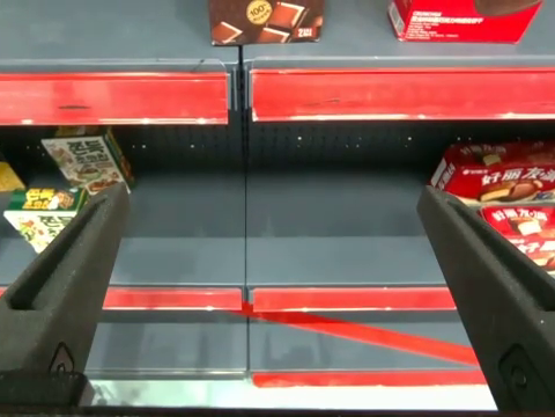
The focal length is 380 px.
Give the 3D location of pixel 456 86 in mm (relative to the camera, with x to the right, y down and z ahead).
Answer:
(148, -102, 333)

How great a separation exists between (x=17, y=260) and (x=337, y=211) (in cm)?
57.8

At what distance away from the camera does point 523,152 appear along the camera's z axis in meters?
0.712

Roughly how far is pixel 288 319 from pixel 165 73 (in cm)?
79.5

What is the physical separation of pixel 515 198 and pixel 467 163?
142 millimetres

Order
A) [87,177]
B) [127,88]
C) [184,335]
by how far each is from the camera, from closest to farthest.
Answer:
[127,88] → [87,177] → [184,335]

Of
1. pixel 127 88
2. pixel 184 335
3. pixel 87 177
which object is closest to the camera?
pixel 127 88

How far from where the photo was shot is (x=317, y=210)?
29.47 inches

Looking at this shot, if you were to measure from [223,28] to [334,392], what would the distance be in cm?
93.8

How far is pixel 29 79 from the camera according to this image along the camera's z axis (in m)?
0.288

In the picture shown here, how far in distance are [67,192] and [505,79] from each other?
0.534 meters

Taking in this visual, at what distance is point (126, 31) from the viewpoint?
323 millimetres

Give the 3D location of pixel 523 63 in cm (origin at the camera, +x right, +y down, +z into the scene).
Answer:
(20.2, -12.0, 33.4)

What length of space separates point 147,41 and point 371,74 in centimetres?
18.5

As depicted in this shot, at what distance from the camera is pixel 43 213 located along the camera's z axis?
0.523 m

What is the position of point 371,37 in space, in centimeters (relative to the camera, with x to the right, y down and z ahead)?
(8.0, -14.5, 33.6)

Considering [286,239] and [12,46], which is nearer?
[12,46]

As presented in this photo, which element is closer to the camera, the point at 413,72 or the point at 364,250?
the point at 413,72

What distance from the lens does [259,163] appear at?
2.645 ft

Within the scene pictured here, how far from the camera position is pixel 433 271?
69.1 cm

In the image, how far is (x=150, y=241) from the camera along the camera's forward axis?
0.689m

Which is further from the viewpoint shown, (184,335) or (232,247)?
(184,335)

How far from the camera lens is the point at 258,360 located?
946mm
